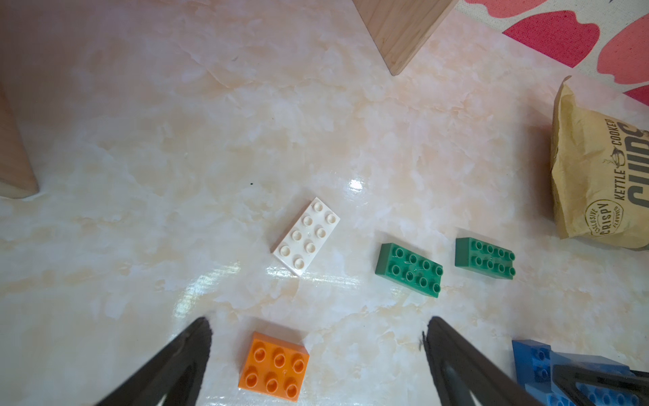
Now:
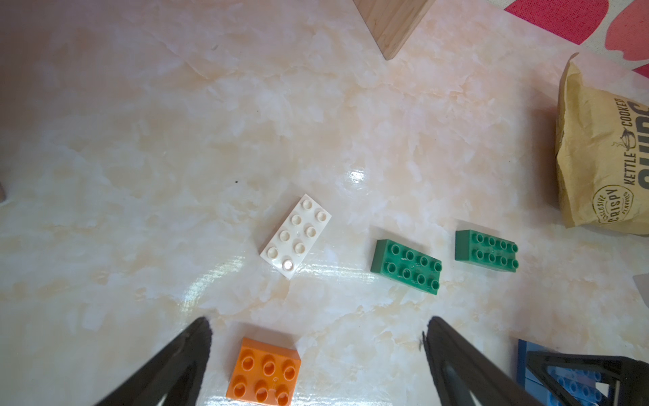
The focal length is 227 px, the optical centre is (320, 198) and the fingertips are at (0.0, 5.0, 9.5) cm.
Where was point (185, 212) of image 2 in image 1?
[203, 210]
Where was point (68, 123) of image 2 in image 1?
[99, 123]
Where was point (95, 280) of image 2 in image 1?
[118, 271]
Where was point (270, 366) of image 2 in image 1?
[281, 358]
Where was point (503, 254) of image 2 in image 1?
[501, 262]
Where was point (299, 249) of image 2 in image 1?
[310, 248]
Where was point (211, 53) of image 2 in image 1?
[232, 64]
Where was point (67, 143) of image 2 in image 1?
[97, 142]
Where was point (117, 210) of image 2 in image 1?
[140, 206]
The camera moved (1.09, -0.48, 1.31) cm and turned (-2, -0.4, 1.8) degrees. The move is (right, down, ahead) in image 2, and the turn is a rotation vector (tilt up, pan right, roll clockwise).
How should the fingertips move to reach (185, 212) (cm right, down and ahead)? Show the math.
Same point in image 1: (203, 210)
Lens distortion: small
With the camera's turn undone = (203, 210) rotated by (2, 0.4, -1.8) degrees = (205, 206)
Disparity in x = 205 − 185 = 20 px
Pixels from centre = 205 − 320 = -115 px
Depth = (focal length × move right − pixels from centre × move ahead) ÷ disparity = (227 × 1.09 − (-115) × 1.31) ÷ 20 = (247.43 − (-150.65)) ÷ 20 = 398.08 ÷ 20 = 19.9 cm
Right of the camera = (x − centre x) × depth ÷ focal length = (185 − 320) × 19.9 ÷ 227 = -11.8 cm
Down from the camera = (y − centre y) × depth ÷ focal length = (212 − 198) × 19.9 ÷ 227 = 1.2 cm
From the fingertips = (right, down, depth) − fingertips = (-11.8, 1.2, 19.9) − (0.0, 5.0, 9.5) = (-11.8, -3.8, 10.4) cm
Is that point where the fingertips would close? no
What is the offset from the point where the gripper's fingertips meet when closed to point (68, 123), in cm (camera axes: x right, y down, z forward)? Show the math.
Same point in image 1: (99, 123)
Lens distortion: small
With the camera's turn undone = (99, 123) rotated by (2, 0.4, -1.8) degrees = (97, 122)
Disparity in x = 97 − 68 = 29 px
Pixels from centre = 97 − 320 = -223 px
Depth = (focal length × move right − pixels from centre × move ahead) ÷ disparity = (227 × 1.09 − (-223) × 1.31) ÷ 29 = (247.43 − (-292.13)) ÷ 29 = 539.56 ÷ 29 = 18.6 cm
Right of the camera ≈ -20.7 cm
Down from the camera ≈ -5.8 cm
From the fingertips = (right, down, depth) − fingertips = (-20.7, -5.8, 18.6) − (0.0, 5.0, 9.5) = (-20.7, -10.8, 9.1) cm
Is that point where the fingertips would close? no
